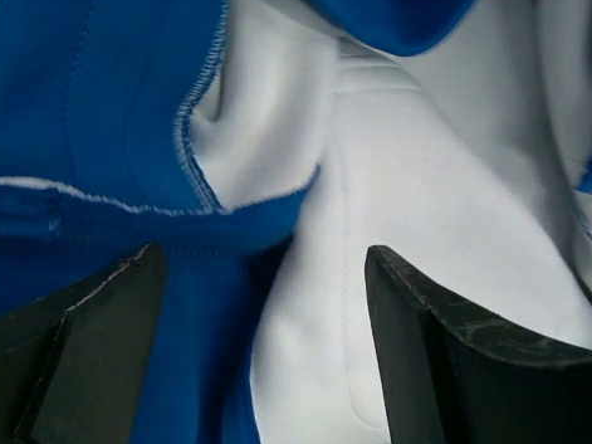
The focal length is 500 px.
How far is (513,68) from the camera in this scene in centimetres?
27.8

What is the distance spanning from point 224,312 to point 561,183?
0.219 meters

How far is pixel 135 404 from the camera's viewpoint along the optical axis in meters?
0.124

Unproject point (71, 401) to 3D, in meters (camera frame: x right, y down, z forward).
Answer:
(-0.040, 0.032, 0.087)

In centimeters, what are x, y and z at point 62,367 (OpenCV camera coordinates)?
(-4.0, 2.5, 8.3)

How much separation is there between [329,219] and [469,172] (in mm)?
76

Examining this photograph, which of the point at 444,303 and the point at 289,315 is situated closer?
the point at 444,303

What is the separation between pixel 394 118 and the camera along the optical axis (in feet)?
0.728

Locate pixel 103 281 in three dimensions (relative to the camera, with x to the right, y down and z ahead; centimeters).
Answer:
(-4.3, 1.3, 10.9)

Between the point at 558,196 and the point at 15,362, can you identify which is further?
the point at 558,196

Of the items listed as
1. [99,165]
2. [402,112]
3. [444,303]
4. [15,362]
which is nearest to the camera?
[15,362]

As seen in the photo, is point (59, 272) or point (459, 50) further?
point (459, 50)

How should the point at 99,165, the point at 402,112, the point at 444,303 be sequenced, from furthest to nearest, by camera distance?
1. the point at 402,112
2. the point at 99,165
3. the point at 444,303

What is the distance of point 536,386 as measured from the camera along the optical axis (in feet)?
0.164

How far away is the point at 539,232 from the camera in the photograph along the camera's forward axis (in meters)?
0.259

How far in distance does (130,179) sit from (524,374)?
13.7cm

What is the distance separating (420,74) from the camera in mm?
259

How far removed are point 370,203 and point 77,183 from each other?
0.404 feet

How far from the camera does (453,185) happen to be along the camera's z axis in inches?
9.20

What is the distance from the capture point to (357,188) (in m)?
0.218

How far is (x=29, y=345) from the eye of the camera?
74mm

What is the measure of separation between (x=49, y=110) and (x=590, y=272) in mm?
293

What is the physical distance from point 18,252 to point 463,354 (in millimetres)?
144
